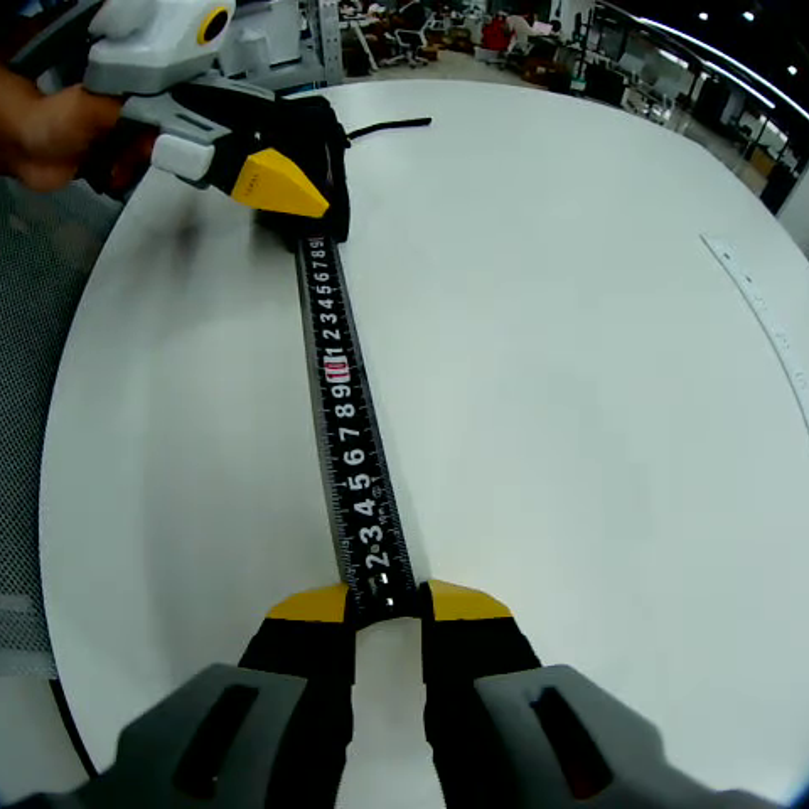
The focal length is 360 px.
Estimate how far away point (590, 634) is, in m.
0.112
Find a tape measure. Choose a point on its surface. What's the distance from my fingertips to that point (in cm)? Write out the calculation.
Where the fingertips would meet: at (402, 579), depth: about 12.5 cm
Tape measure: at (369, 538), depth: about 11.5 cm
Forward = object depth - fingertip depth = 11.5 - 12.5 = -1.0 cm
Right of the fingertips: about -1.1 cm
Down from the fingertips: about -2.1 cm
Distance = sqrt(forward^2 + right^2 + down^2) = sqrt((-1.0)^2 + (-1.1)^2 + (-2.1)^2) = 2.6 cm
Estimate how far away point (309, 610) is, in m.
0.087
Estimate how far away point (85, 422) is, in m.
0.154
